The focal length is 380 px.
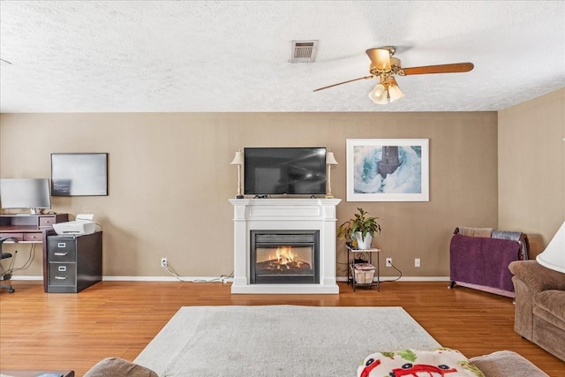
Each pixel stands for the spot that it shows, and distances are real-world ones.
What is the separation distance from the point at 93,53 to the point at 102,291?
312 cm

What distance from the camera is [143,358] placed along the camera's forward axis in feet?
9.77

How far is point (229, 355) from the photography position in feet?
9.88

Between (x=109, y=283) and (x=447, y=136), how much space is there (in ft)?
17.1

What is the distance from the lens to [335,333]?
3.46 m

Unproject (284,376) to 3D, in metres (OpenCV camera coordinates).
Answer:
(0.02, 1.33, 2.66)

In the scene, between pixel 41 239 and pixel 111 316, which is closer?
pixel 111 316

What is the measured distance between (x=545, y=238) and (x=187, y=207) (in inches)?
180

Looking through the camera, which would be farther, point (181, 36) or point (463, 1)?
point (181, 36)

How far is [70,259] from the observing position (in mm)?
4832

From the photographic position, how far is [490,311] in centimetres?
410

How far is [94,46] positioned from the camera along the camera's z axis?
2920mm

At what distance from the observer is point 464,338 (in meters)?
3.37

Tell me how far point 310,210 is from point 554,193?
284cm

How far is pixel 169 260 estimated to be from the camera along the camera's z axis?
17.7 feet

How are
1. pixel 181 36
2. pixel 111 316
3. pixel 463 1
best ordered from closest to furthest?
pixel 463 1
pixel 181 36
pixel 111 316

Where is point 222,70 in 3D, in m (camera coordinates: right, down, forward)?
(-0.56, -1.11, 3.52)

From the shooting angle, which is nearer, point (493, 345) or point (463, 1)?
point (463, 1)

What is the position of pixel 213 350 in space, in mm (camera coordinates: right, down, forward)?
(-572, 1341, 3100)

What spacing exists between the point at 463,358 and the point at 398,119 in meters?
4.40

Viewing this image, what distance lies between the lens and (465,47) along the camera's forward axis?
9.77 ft

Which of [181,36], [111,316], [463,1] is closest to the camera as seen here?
[463,1]

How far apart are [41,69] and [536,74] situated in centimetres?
472
